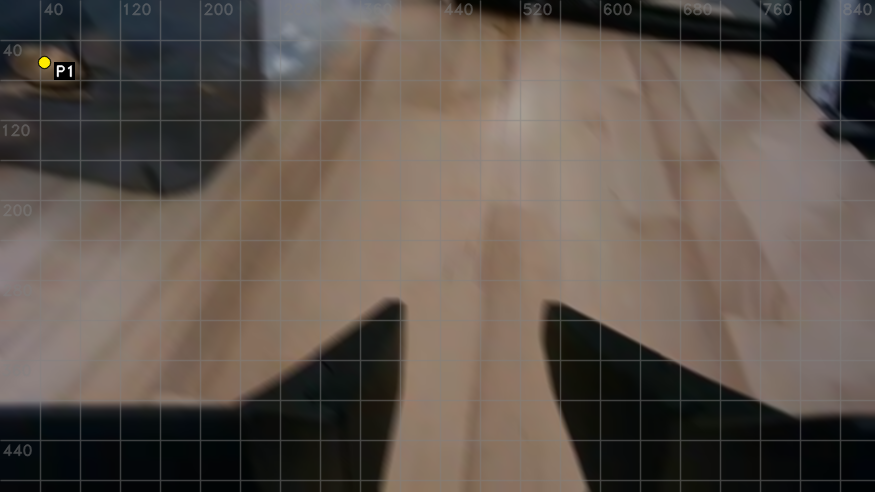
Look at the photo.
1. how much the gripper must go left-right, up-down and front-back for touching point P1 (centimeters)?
Left: 29.7 cm, up: 7.5 cm, forward: 24.6 cm.
